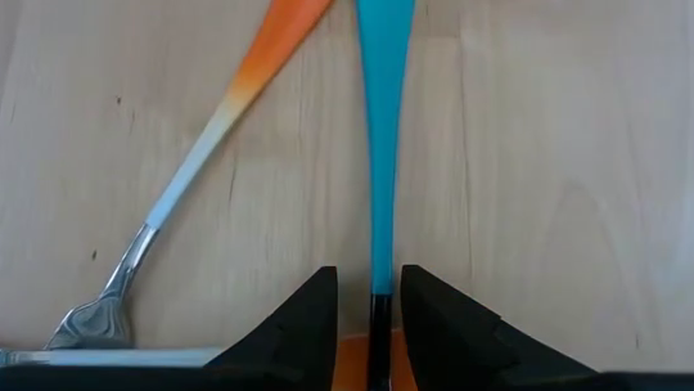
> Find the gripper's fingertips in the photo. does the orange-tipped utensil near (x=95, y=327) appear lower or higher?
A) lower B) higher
A
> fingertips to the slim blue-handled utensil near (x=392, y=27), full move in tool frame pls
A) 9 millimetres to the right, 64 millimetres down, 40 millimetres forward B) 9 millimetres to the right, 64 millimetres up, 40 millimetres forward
B
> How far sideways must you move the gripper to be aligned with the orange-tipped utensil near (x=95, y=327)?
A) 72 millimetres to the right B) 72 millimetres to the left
B
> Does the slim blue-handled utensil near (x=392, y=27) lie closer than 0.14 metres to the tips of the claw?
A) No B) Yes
B
